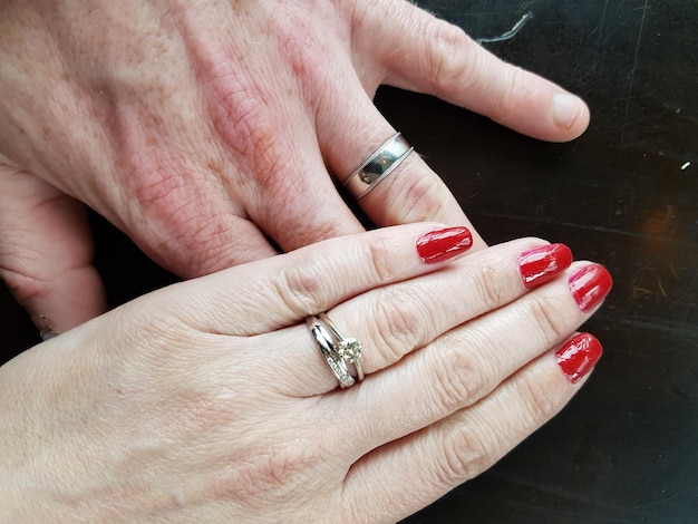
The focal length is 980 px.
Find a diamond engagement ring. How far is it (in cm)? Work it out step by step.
Location: (337, 349)
Endpoints: (314, 316), (359, 381)
Span in pixels = √((359 − 314)² + (381 − 316)²) = 79 px
True span ≈ 1.9 cm
Depth = focal length × true span ÷ span in pixels = 980 × 1.9 ÷ 79 = 23.6 cm
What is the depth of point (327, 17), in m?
0.255
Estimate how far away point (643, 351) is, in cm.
26.9
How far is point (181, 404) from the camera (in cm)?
23.0
